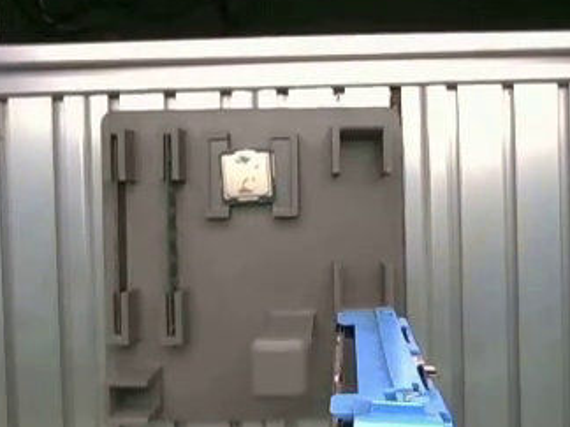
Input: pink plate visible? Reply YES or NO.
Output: NO.
